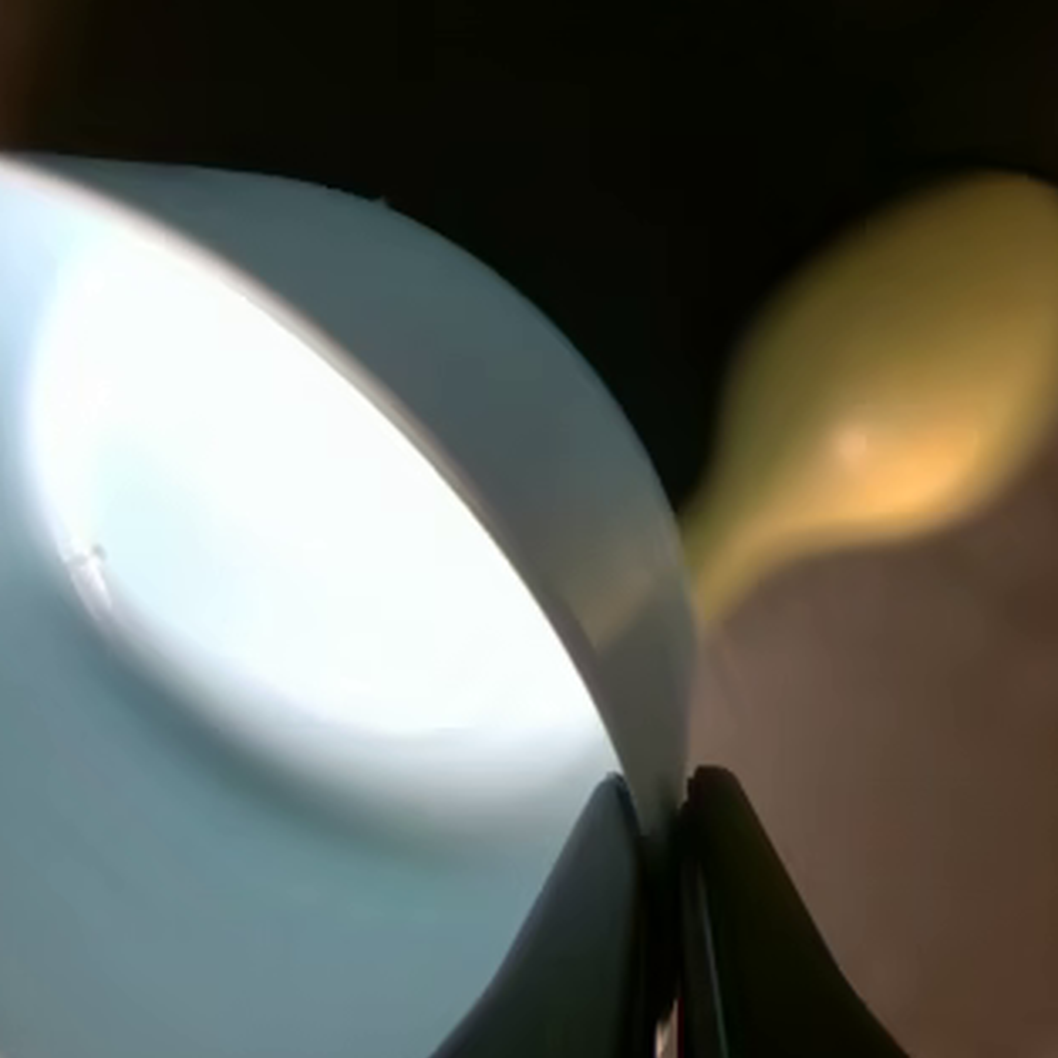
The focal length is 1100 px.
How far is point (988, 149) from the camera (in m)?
0.126
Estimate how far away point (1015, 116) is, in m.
0.124
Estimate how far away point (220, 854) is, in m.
0.146
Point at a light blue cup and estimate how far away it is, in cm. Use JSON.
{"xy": [153, 864], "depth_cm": 14.3}
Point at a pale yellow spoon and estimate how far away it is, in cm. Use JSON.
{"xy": [908, 368], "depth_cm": 13.0}
